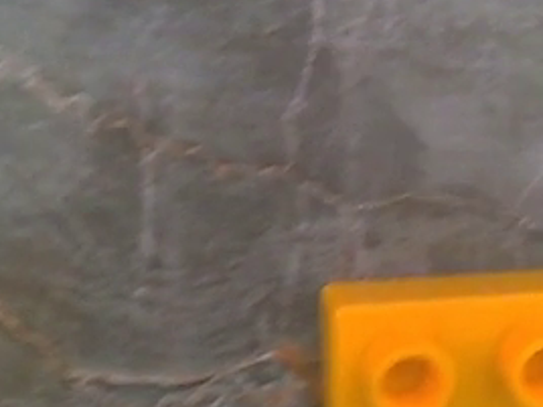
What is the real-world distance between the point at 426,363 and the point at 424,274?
0.013 m

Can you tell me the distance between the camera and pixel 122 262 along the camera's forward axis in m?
0.095

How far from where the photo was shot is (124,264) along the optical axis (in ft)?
0.311

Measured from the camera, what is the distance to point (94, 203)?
0.093m

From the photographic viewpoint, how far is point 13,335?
0.313 ft

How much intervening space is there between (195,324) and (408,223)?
0.094 ft

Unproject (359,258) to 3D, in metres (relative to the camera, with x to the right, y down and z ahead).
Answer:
(0.011, 0.007, 0.097)

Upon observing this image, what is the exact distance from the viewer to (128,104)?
91 mm

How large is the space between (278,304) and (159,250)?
16mm

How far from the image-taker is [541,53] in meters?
0.094

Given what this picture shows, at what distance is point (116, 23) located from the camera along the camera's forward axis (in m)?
0.089

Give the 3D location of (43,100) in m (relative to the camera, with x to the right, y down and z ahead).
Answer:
(-0.025, -0.011, 0.090)

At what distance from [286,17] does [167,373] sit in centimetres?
4.5

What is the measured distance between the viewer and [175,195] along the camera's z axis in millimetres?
93

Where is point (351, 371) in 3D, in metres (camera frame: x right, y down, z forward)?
(0.009, 0.019, 0.090)

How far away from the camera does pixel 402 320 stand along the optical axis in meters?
0.090

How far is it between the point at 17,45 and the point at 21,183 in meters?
0.015
